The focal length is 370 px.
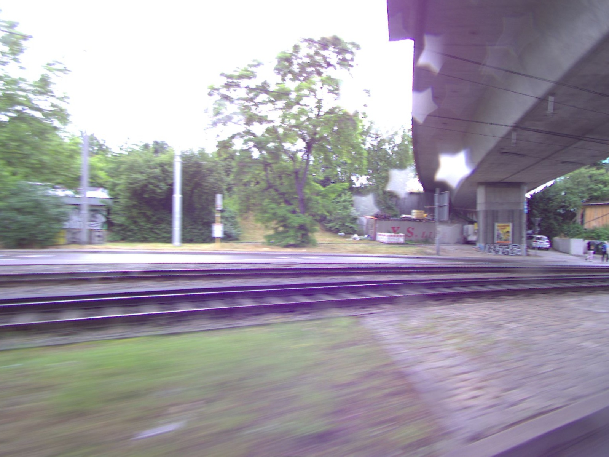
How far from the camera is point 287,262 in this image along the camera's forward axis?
14688 millimetres

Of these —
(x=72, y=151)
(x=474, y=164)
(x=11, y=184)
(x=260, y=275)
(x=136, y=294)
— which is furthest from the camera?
(x=474, y=164)

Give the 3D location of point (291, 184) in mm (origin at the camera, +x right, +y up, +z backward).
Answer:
(-1213, 3765, -33665)

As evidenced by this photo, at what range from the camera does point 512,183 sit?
3508cm

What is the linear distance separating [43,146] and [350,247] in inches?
877

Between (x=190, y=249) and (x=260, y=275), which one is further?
(x=190, y=249)

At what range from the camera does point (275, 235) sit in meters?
29.9

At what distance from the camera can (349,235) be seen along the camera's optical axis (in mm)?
45126

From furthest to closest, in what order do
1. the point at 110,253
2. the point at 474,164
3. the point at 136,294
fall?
the point at 474,164
the point at 110,253
the point at 136,294

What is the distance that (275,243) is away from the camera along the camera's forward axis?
2784 centimetres

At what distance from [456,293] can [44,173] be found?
23632 millimetres

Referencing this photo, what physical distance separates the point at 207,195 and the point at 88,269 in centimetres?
2339

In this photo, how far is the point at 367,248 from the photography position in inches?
1071

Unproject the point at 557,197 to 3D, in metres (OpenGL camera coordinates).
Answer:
(31.33, 3.65, -47.19)

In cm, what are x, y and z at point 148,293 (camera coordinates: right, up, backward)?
(-313, -125, -742)

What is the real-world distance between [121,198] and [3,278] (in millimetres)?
25457

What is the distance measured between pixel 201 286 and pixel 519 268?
43.8 ft

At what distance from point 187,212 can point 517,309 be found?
33.5 m

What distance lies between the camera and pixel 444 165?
141 feet

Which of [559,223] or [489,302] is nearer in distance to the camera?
[489,302]

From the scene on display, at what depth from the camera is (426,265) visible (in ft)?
52.2

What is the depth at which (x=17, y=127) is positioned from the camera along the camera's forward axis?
71.7ft

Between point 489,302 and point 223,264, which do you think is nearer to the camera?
point 489,302
